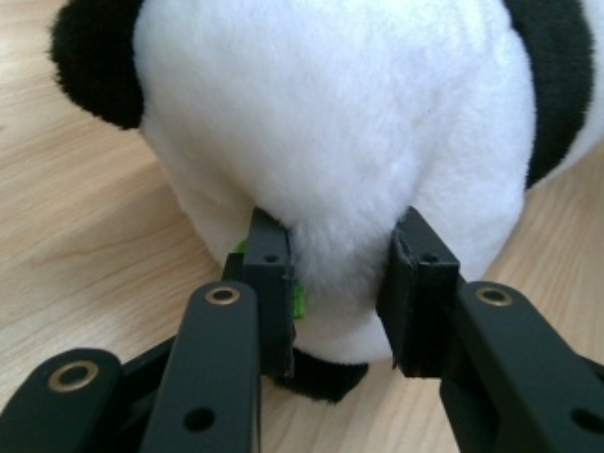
Pixel (408, 255) closer than pixel (287, 427)? Reply YES or NO. -> YES
What's the camera's distance to the plush at (344, 121) (cm)? Number only. -> 9.3
Could you check which is nearer to the camera, pixel (465, 291) or pixel (36, 136)? -> pixel (465, 291)
Estimate the camera's range to pixel (2, 180). In cm, please. Number only. -> 14.5
What's the distance to pixel (280, 142) from the camera position (cm)? Number only. -> 8.9
